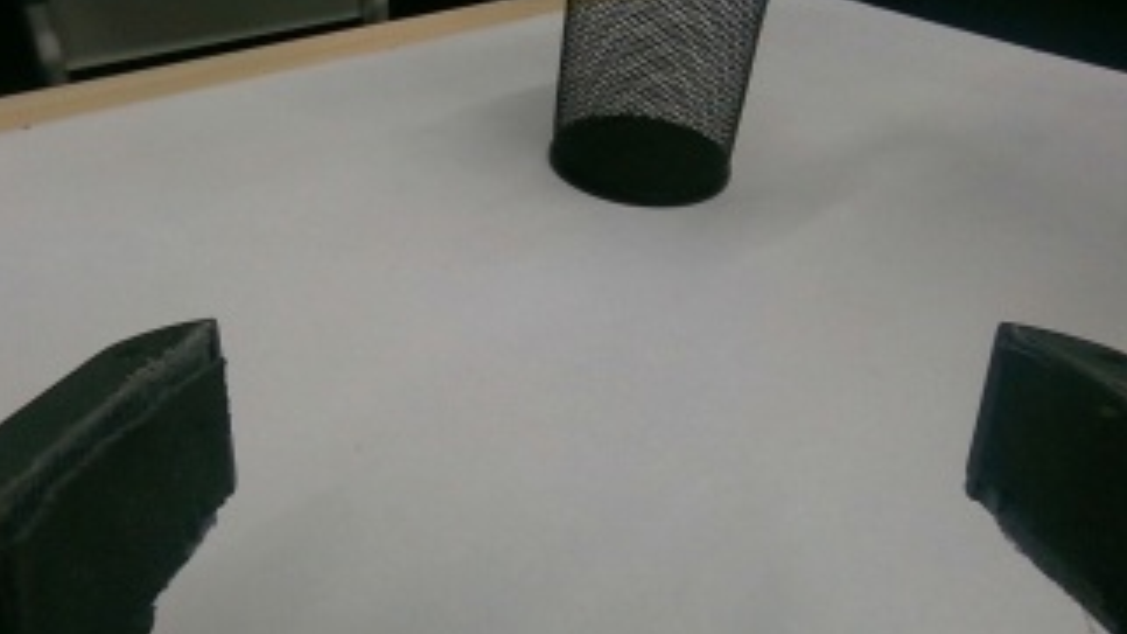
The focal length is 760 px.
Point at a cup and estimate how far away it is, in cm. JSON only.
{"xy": [663, 19], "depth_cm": 27.7}
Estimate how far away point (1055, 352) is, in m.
0.07
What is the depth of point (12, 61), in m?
1.43
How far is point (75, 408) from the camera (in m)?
0.06
